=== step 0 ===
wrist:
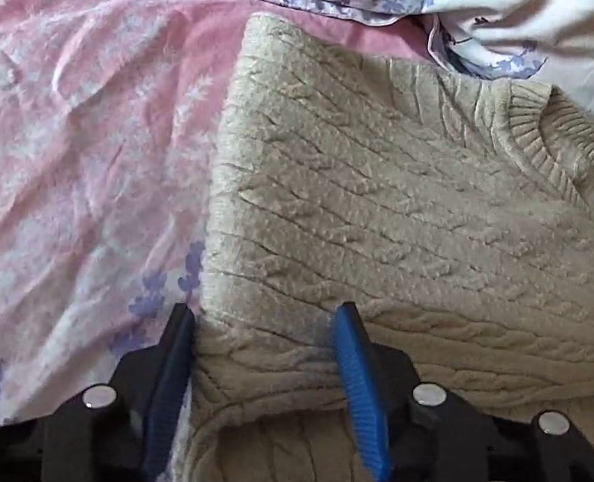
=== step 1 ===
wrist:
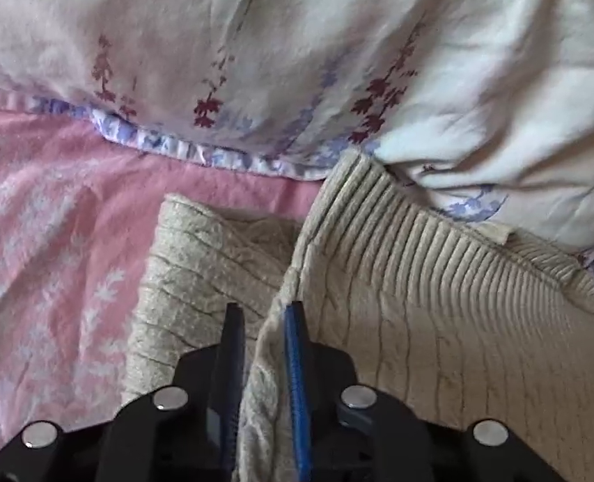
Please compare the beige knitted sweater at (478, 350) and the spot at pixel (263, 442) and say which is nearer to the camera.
The spot at pixel (263, 442), I think.
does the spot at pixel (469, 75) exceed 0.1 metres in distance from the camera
yes
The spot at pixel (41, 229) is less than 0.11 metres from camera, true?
no
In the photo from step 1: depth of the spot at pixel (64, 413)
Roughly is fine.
Depth: 0.12 metres.
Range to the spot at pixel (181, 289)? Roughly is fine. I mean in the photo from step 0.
Maybe 0.13 metres.
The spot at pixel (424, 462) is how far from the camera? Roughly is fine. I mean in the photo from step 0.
0.07 metres.
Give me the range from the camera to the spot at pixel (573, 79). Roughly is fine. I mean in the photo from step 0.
It's about 0.20 metres away.
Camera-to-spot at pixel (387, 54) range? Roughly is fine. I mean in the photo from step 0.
About 0.21 metres.
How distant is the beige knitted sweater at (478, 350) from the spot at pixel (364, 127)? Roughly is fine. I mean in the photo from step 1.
roughly 0.11 metres
